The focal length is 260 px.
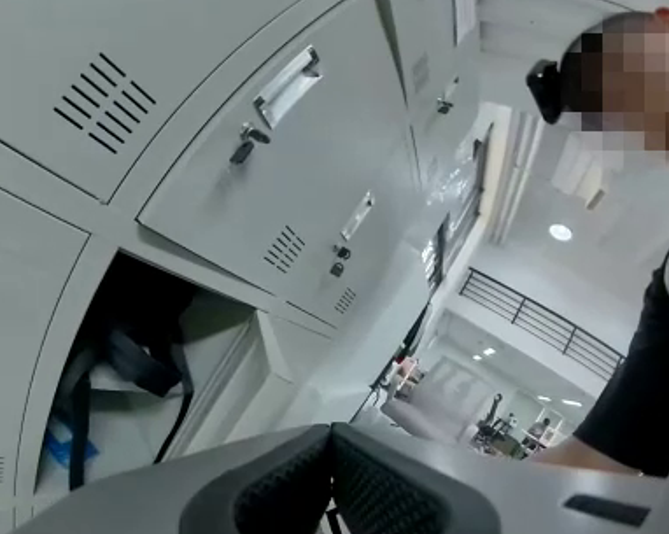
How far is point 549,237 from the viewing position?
5.068 meters

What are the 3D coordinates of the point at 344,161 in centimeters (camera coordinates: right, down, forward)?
(1.6, -17.1, 42.1)

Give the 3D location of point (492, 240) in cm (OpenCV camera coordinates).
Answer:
(400.7, -74.4, 618.1)

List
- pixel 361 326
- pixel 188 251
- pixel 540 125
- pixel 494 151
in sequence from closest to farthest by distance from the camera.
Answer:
1. pixel 188 251
2. pixel 361 326
3. pixel 540 125
4. pixel 494 151

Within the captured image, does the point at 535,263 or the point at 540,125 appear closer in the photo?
the point at 540,125

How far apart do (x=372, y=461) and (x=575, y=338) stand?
7.441 m

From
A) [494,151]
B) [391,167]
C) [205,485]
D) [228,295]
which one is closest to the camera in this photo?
[205,485]

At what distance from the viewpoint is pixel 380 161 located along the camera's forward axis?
501mm

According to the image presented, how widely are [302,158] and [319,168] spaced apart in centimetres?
4.1

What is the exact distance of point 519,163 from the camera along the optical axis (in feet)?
13.541

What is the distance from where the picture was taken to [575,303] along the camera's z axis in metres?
4.858

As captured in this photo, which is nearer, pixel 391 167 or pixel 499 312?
pixel 391 167

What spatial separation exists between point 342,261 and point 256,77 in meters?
0.373

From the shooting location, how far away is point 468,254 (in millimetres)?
5542

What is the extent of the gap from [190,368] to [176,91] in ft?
1.513

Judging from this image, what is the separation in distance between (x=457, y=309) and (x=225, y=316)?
6.450 meters

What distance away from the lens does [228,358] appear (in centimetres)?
41.8

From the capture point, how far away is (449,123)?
677mm

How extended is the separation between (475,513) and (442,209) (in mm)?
1192

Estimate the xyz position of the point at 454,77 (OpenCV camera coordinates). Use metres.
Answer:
(0.303, -0.492, 0.583)

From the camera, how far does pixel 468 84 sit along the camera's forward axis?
0.670m

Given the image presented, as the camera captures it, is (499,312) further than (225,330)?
Yes

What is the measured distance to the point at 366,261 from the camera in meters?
0.646
